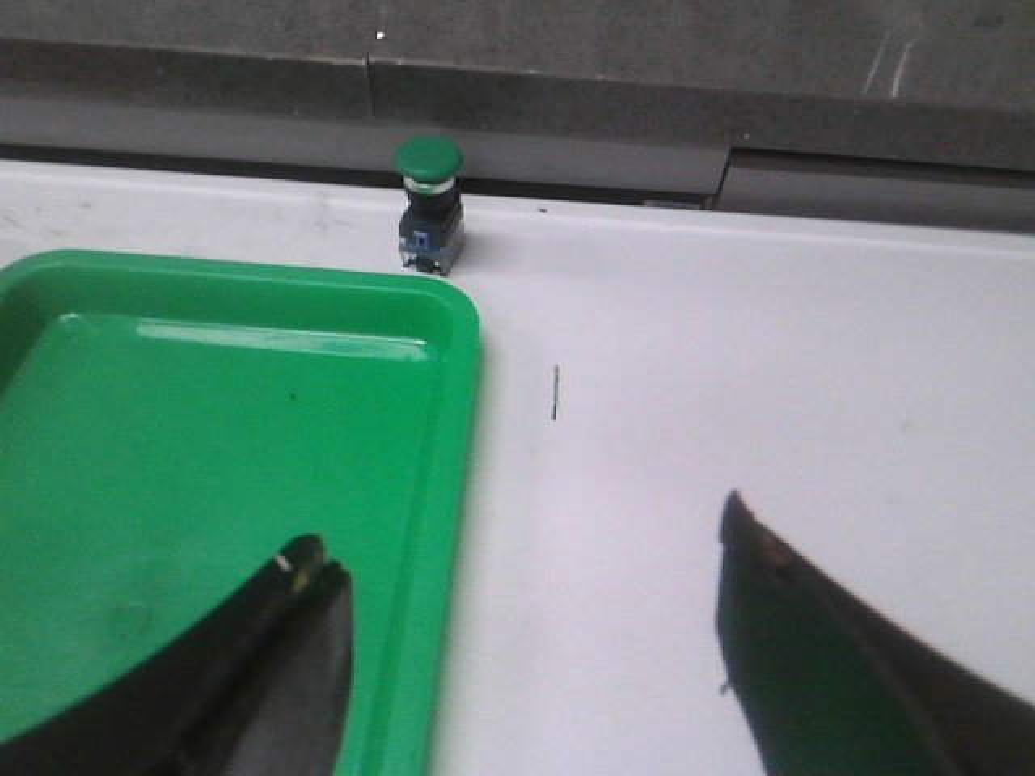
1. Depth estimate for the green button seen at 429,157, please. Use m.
0.438 m
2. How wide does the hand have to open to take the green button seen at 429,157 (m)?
0.037 m
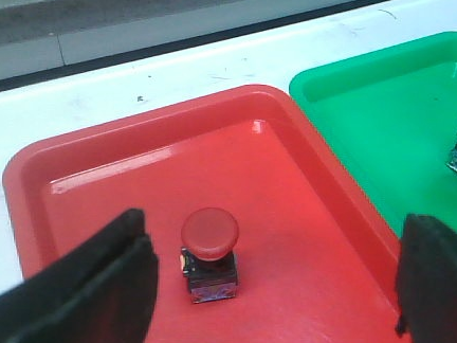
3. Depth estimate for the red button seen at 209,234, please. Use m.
0.341 m
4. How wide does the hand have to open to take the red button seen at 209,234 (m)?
0.037 m
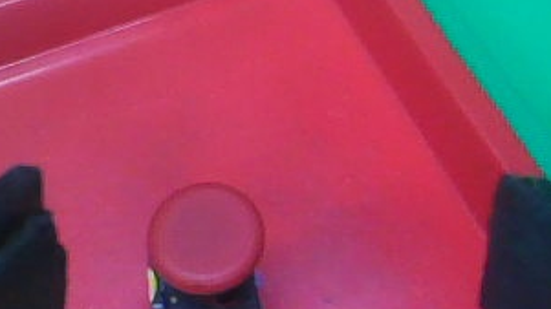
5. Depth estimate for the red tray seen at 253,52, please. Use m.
0.427 m
